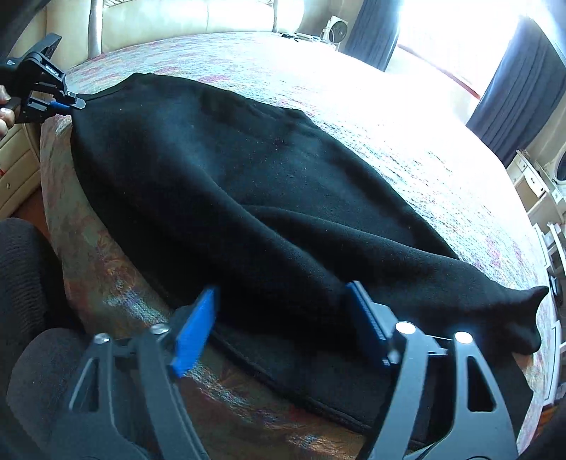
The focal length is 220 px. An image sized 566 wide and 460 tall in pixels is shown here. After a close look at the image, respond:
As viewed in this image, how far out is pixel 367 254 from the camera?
13.5 centimetres

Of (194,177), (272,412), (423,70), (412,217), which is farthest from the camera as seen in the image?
(423,70)

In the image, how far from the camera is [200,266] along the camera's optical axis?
0.409 ft

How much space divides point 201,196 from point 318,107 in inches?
11.49

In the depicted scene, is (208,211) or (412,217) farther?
(412,217)

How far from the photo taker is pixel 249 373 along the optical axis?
0.100m

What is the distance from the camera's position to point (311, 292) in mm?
112

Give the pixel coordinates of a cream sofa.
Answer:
(176, 21)

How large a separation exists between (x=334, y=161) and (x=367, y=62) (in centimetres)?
298.1

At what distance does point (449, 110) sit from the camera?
1905 millimetres

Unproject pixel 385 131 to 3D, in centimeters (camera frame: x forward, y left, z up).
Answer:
(33.3, -18.2, 17.6)

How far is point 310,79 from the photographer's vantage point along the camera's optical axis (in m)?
0.427

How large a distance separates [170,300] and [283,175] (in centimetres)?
13.3

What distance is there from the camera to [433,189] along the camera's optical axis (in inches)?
10.28

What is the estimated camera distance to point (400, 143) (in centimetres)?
31.7

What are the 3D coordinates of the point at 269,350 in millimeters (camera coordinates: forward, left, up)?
(108, 8, -67)

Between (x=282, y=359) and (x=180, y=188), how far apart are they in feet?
0.379

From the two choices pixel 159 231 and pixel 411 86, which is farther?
pixel 411 86
